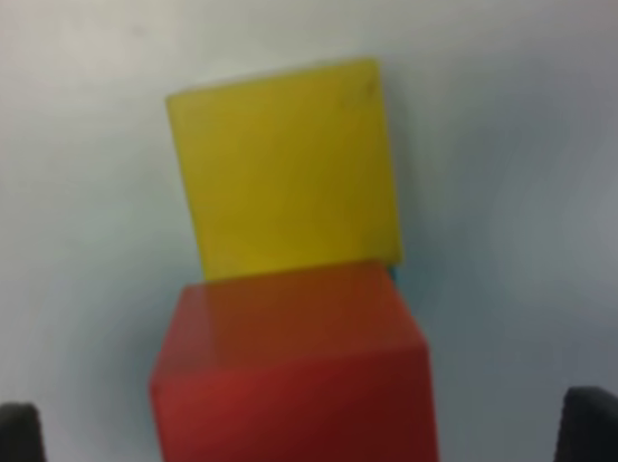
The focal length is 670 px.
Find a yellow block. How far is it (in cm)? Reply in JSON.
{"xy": [285, 167], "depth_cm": 13.2}
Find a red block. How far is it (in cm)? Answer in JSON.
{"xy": [296, 396], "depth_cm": 10.0}
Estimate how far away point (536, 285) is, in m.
0.180
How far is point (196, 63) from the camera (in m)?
0.164
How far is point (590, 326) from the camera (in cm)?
18.3
